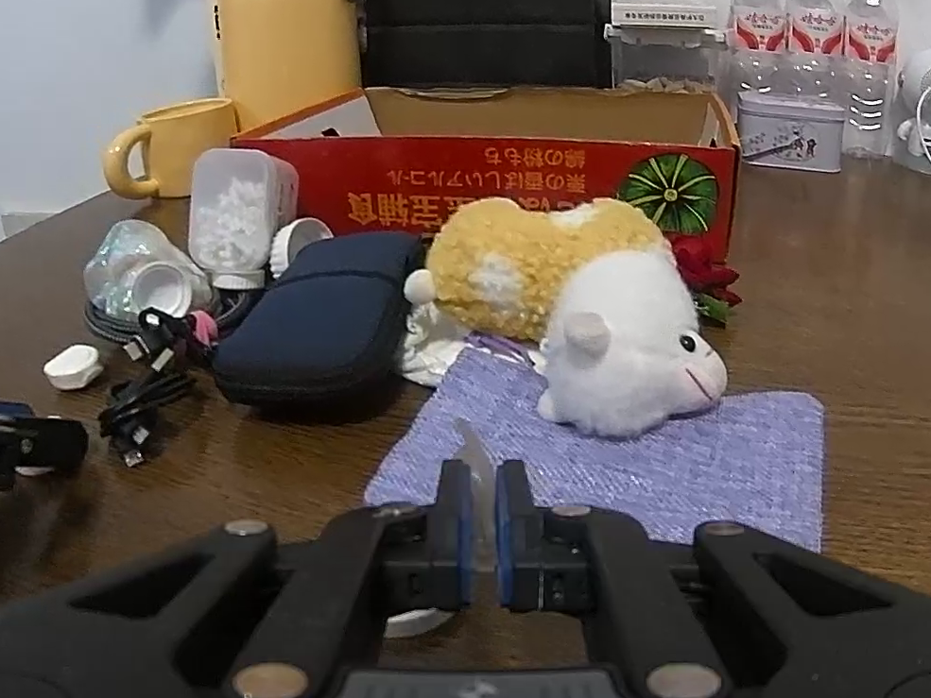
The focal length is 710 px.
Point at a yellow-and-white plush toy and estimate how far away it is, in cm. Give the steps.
Pixel: (497, 270)
Edge pixels: (537, 340), (538, 212)
Apparent size = √((538 − 537)² + (340 − 212)²) = 128 px
Actual size ≈ 5.3 cm
Distance from the camera = focal length × actual size / apparent size = 710 × 5.3 / 128 = 29.4 cm
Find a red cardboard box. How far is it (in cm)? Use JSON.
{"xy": [660, 150], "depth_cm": 38.1}
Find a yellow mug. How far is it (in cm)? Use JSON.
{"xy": [172, 133], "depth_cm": 57.7}
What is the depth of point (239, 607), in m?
0.07
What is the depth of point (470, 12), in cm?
68.9
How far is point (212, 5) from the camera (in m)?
0.69
